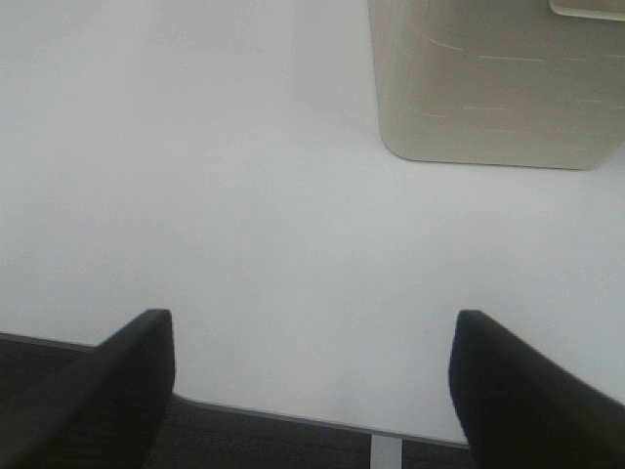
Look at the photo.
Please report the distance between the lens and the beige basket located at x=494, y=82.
36.9 cm
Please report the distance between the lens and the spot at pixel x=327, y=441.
33.6 cm
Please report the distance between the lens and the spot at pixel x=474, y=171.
47.0 cm
